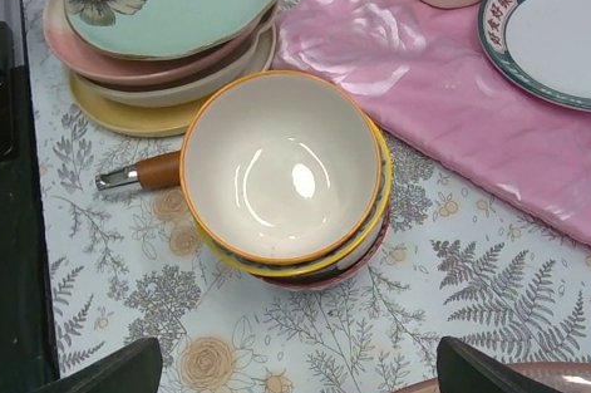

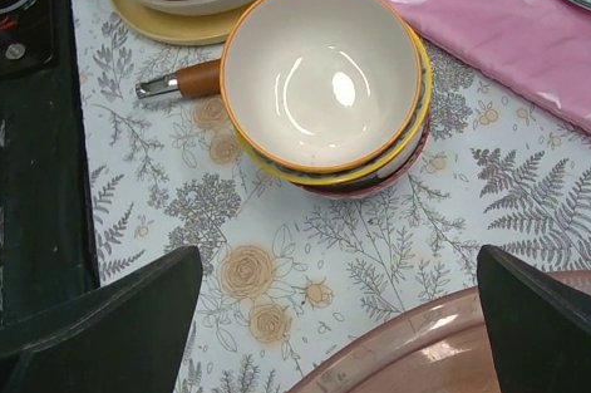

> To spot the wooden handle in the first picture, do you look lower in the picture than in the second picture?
yes
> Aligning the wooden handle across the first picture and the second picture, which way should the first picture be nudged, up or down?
up
